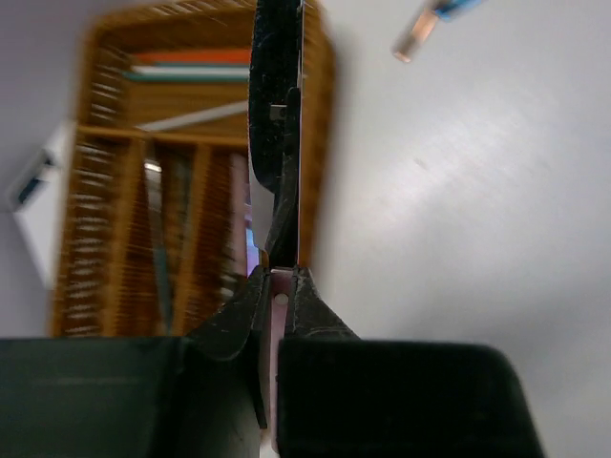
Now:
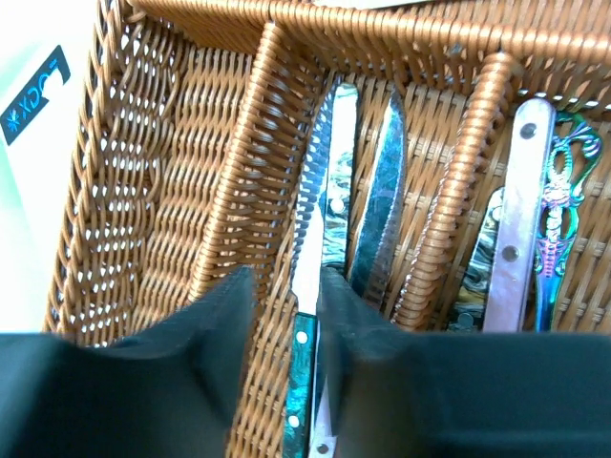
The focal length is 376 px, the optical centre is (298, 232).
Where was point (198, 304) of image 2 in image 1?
on the gripper
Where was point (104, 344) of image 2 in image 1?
on the gripper
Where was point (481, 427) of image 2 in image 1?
on the gripper
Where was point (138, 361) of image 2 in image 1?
on the gripper
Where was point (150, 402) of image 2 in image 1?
on the gripper
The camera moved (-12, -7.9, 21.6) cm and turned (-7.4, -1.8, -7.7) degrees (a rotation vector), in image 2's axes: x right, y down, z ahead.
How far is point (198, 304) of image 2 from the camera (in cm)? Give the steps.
Match in image 1: it moves with the camera, so can't triangulate
Depth ≈ 10.4 cm
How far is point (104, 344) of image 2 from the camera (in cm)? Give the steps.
Match in image 1: it moves with the camera, so can't triangulate
Depth ≈ 7.2 cm
